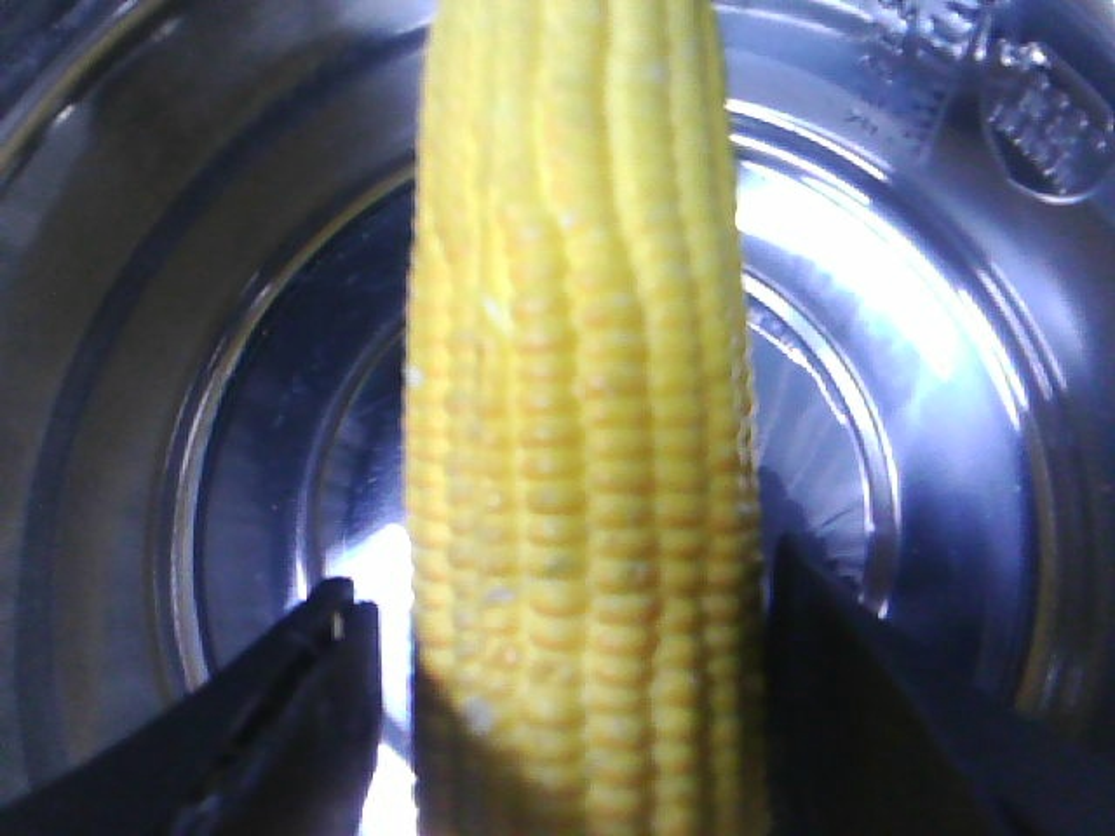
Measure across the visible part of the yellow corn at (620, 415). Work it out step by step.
Physical size ≈ 4.4 cm
Edge pixels: (407, 423), (750, 411)
Size in pixels = √((750 - 407)² + (423 - 411)²) = 343 px
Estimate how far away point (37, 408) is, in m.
0.157
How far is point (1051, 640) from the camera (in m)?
0.146
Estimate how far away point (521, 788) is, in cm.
9.8
